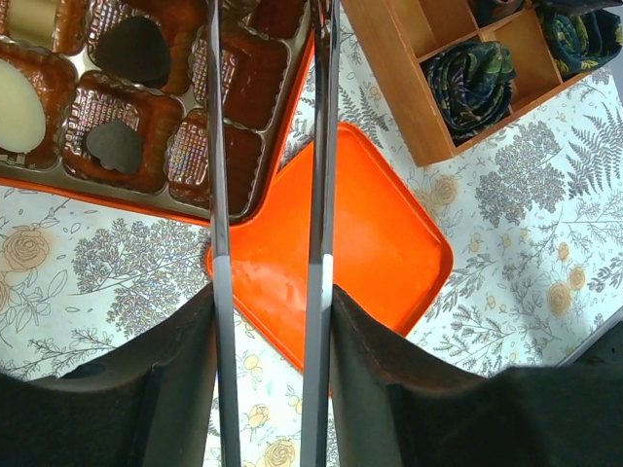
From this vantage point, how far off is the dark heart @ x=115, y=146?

Somewhere near 180 millimeters.

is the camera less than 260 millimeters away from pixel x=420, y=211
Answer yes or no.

no

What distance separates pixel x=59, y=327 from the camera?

Roughly 272 millimeters from the viewpoint.

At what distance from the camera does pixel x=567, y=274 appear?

Around 512 millimeters.

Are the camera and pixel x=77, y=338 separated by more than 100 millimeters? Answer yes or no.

yes

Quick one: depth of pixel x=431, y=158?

That's 397 millimeters.

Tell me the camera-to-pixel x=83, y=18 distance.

It's about 166 millimeters away.

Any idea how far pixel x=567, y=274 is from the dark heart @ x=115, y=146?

roughly 518 millimeters

